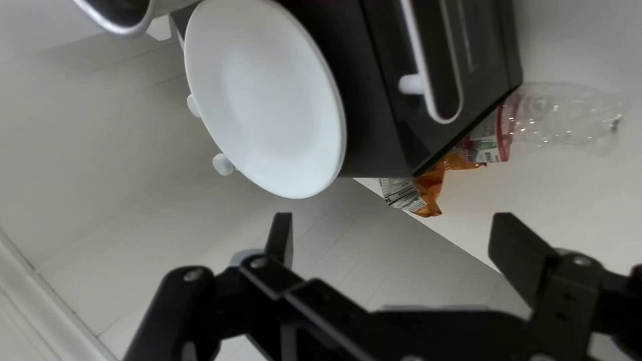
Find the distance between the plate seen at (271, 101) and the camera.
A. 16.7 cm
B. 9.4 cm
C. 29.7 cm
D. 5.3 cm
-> C. 29.7 cm
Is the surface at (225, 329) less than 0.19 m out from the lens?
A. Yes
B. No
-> A. Yes
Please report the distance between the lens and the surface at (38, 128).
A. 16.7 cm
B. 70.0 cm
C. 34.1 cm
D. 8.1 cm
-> B. 70.0 cm
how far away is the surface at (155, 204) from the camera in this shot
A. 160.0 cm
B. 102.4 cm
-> B. 102.4 cm
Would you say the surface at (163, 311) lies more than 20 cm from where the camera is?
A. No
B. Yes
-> A. No
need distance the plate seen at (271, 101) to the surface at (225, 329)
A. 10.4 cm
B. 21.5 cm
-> B. 21.5 cm
